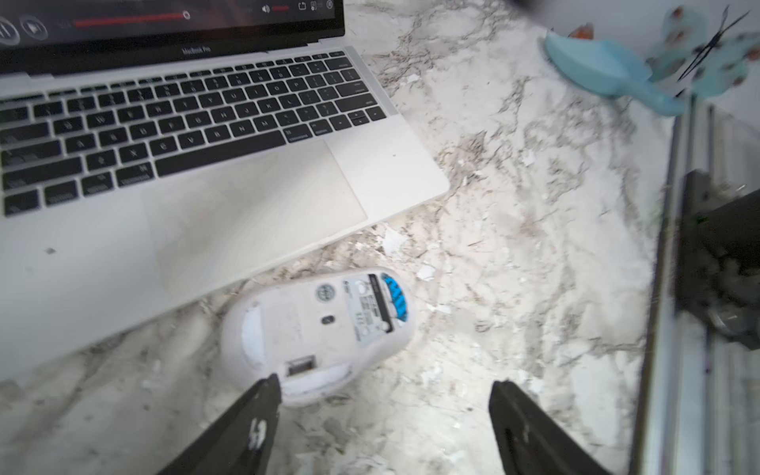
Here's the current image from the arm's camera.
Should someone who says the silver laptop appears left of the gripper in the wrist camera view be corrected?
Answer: no
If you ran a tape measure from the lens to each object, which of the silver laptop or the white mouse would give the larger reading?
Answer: the silver laptop
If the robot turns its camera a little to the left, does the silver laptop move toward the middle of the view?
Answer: yes
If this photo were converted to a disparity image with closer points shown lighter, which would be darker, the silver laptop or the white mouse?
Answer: the silver laptop
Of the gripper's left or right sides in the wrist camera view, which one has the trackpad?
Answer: left
